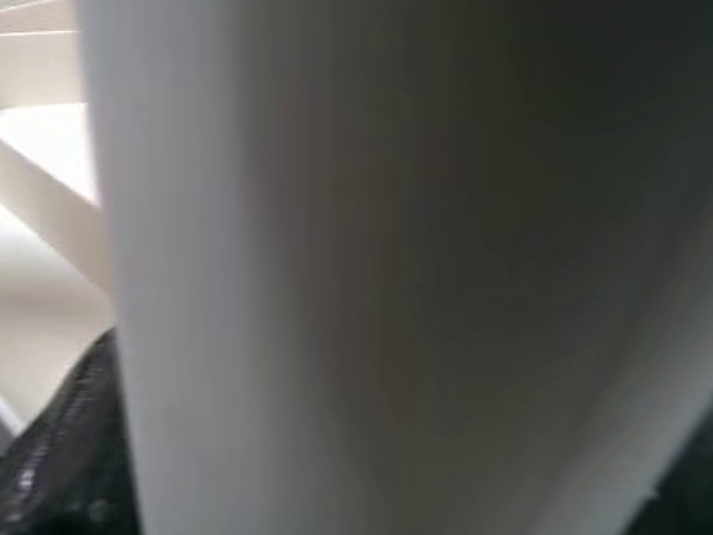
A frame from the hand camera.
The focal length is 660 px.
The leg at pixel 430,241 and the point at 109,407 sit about 3.7 centimetres from each other.
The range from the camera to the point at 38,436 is 6.2 centimetres.
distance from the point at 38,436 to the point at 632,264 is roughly 5.6 centimetres
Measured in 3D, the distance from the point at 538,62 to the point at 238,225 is 2.5 centimetres.
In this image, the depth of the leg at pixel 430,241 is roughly 5.2 centimetres.
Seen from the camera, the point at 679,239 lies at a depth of 5.5 centimetres.
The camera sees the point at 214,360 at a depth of 6.0 centimetres.
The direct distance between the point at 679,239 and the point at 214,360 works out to 4.0 centimetres.
